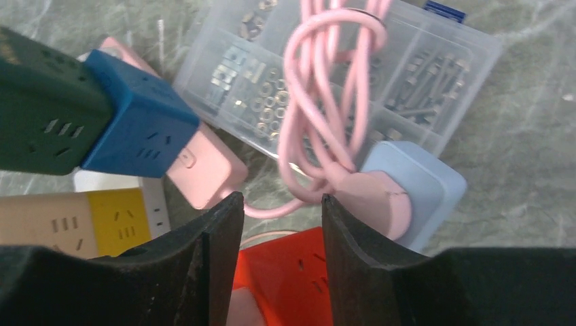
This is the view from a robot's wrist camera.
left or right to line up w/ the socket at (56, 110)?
left
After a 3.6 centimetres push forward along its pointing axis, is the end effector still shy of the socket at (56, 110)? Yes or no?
no
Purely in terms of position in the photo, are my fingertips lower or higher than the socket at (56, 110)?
lower
